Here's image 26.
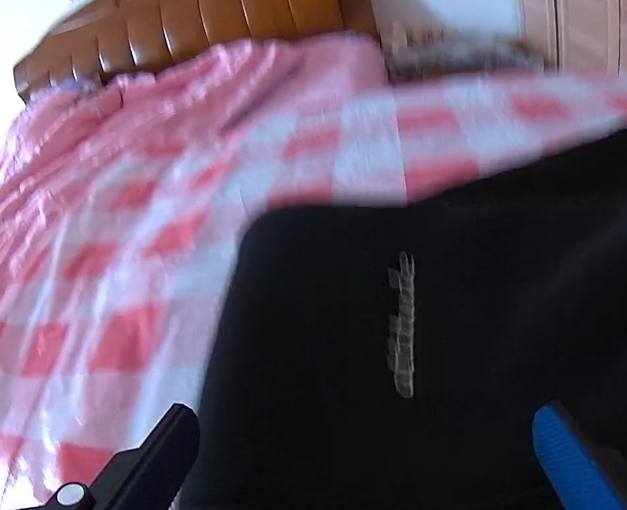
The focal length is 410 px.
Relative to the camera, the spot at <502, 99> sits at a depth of 14.6 in.
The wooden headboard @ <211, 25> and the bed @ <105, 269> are 54.9 in apart.
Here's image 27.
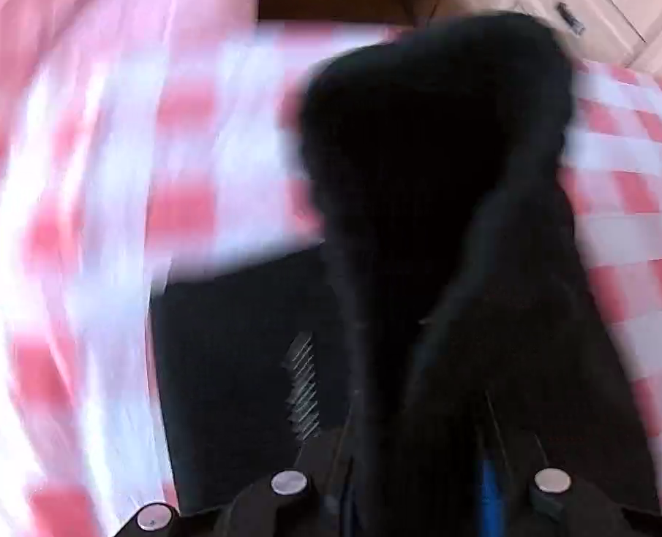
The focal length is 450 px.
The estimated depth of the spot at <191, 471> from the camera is 9.6 in.
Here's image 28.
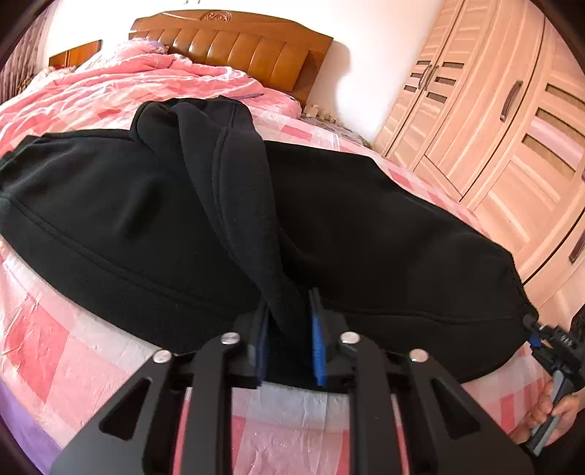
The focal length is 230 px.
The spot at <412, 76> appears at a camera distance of 43.0 in.
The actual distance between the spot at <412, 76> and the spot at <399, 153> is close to 26.2 in.
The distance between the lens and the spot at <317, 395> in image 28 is 4.4 in.
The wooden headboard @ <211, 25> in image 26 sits 54.5 in from the camera.
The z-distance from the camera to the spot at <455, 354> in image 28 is 5.7 in.
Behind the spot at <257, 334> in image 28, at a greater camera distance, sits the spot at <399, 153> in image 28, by 43.2 in.
